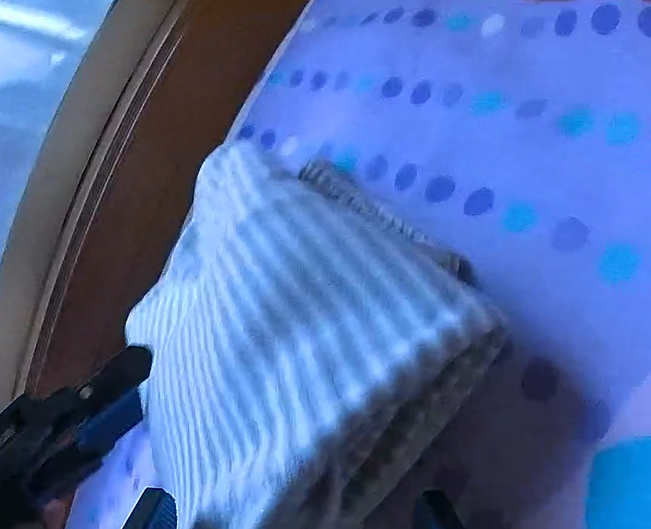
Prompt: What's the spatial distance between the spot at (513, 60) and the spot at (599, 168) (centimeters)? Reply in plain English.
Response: Around 6.2 cm, point to point.

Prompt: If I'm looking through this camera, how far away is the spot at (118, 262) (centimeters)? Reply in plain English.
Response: Looks like 32.6 cm.

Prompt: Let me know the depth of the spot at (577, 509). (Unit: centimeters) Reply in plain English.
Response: Roughly 9.4 cm from the viewpoint.

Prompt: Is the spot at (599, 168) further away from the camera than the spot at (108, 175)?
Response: no

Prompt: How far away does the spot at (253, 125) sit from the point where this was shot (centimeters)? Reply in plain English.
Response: Looks like 29.5 cm.

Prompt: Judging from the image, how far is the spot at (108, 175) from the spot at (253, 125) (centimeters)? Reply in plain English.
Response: Close to 10.7 cm.

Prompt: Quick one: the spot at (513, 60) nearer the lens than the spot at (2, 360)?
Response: yes

